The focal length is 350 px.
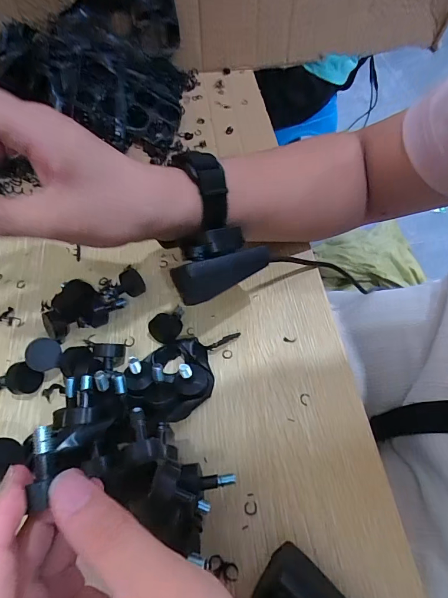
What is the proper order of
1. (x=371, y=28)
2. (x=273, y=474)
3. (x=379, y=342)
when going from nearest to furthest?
1. (x=273, y=474)
2. (x=379, y=342)
3. (x=371, y=28)

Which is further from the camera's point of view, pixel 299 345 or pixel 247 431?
pixel 299 345

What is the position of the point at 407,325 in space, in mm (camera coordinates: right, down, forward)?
(212, 30, 410)

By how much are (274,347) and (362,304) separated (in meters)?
0.202

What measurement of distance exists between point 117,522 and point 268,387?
6.24 inches

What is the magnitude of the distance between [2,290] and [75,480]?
0.249 metres

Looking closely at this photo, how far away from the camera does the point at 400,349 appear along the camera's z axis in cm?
40.6

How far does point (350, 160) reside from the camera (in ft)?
1.046

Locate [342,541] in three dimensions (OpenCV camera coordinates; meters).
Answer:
(0.076, 0.155, 0.226)

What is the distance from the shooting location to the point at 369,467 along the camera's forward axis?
247mm

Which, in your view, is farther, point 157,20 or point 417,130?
point 157,20

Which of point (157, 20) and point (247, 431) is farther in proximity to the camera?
point (157, 20)

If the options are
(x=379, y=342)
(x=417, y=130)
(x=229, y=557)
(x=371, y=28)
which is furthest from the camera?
(x=371, y=28)

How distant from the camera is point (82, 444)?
207 millimetres

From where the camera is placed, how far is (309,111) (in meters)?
0.924

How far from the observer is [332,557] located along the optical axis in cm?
22.1

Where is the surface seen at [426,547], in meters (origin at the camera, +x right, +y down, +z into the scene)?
(0.189, 0.232, 0.331)

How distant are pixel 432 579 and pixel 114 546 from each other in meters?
0.339

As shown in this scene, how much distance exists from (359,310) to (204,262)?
26.5 centimetres

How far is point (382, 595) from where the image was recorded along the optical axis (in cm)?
21.2

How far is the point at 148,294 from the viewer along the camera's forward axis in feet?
1.041

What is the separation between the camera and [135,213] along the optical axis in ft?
0.686

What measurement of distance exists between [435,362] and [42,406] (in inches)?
14.48
